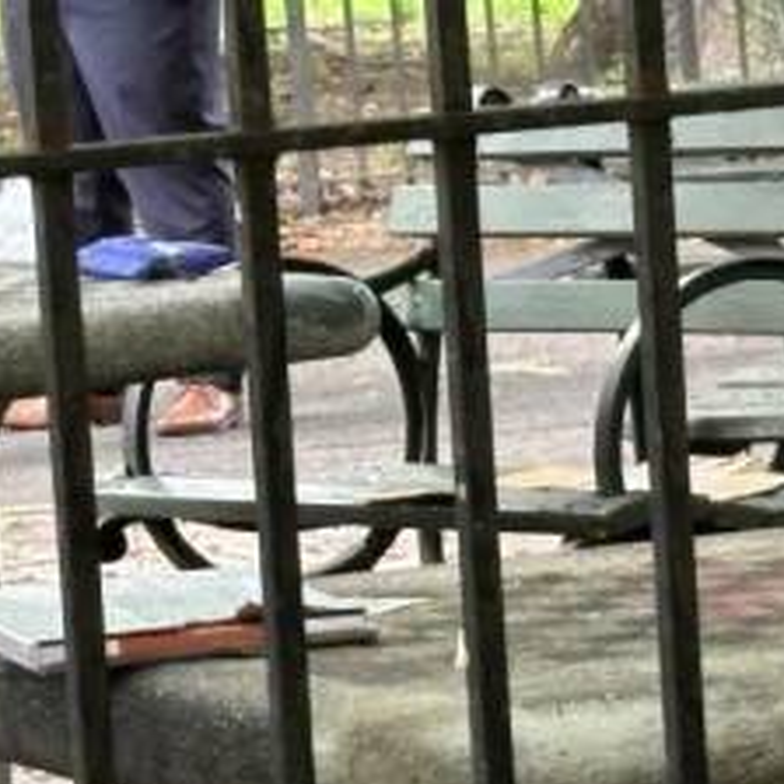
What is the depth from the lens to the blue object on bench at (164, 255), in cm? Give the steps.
Edges: (77, 258), (232, 258)
Real size across the line of sight ≈ 21.0 cm
Size in the image = 232 - 77 = 155 px
Focal length ≈ 4580 px
Depth = focal length * real size / size in the image = 4580 * 21.0 / 155 = 620.5 cm
